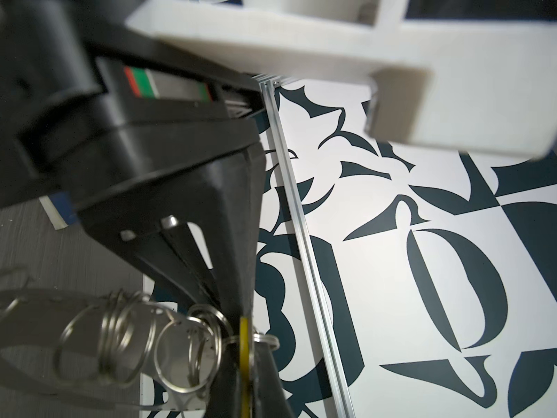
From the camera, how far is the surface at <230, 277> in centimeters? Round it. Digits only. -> 9
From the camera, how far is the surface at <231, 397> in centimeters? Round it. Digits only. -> 6
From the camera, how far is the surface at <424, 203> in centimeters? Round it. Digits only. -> 56
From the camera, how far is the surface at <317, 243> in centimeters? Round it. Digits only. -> 56
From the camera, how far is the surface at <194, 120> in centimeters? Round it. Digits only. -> 6
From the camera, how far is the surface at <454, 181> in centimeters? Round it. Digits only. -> 57
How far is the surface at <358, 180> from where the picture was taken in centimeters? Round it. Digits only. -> 60
